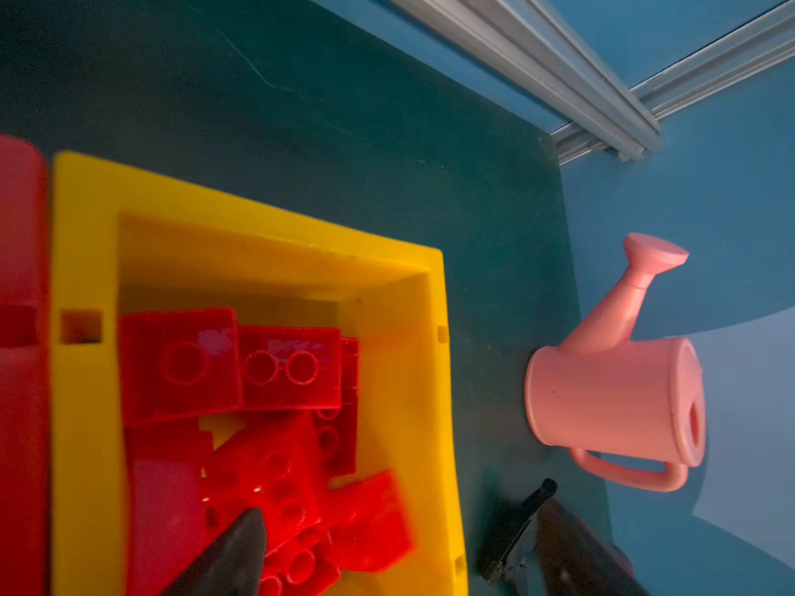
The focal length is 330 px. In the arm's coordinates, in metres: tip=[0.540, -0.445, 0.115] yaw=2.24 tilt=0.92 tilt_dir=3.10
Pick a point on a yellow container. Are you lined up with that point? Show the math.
Yellow container: pixel (161, 243)
Spot straight below the gripper: (317, 475)
Error right in the picture ≈ -0.059 m
Error up in the picture ≈ 0.069 m
Picture right, in the arm's axes = (cos(yaw), sin(yaw)) = (cos(2.24), sin(2.24)) = (-0.620, 0.784)
Picture up, in the arm's axes = (-sin(yaw), cos(yaw)) = (-0.784, -0.620)
Move = error right × picture right + error up × picture up = -0.059 × (-0.620, 0.784) + 0.069 × (-0.784, -0.620) = (-0.018, -0.089) m
Goal = tip + move = (0.540, -0.445) + (-0.018, -0.089) = (0.522, -0.534) m
Distance to move = √((-0.018)² + (-0.089)²) = 0.091 m
Lined up (within 0.02 m)? 0.091 ≥ 0.02, so no
